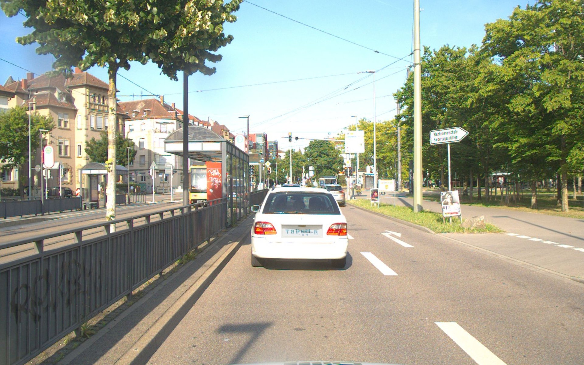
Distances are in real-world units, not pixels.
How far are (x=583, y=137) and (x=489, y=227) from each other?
868cm

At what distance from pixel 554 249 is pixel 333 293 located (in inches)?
276

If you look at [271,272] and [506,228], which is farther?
[506,228]

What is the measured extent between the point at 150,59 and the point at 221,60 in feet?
4.05

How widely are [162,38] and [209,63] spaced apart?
113 centimetres

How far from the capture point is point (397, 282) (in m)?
7.88

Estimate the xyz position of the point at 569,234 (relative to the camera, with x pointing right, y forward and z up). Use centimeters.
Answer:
(776, 1397, -148)

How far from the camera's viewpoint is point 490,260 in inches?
413

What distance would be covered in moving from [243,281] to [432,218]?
1420cm

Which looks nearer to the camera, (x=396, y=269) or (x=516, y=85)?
(x=396, y=269)

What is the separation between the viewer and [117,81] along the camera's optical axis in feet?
21.9

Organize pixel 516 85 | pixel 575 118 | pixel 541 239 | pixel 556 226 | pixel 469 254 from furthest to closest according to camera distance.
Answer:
pixel 516 85 → pixel 575 118 → pixel 556 226 → pixel 541 239 → pixel 469 254

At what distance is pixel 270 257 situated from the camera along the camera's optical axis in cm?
812

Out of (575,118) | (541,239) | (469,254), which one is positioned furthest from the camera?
(575,118)

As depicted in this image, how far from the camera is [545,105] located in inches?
791

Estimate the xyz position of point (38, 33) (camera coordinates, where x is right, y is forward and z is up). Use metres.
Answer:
(-3.38, 6.42, 1.82)

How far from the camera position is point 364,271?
888 cm

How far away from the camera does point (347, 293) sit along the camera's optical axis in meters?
7.50

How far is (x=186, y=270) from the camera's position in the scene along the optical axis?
799 centimetres

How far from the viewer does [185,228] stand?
8966 millimetres

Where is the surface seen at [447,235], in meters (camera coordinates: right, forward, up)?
(4.82, 15.68, -1.70)

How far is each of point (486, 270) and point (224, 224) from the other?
24.6 ft

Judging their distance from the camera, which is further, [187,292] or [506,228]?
[506,228]
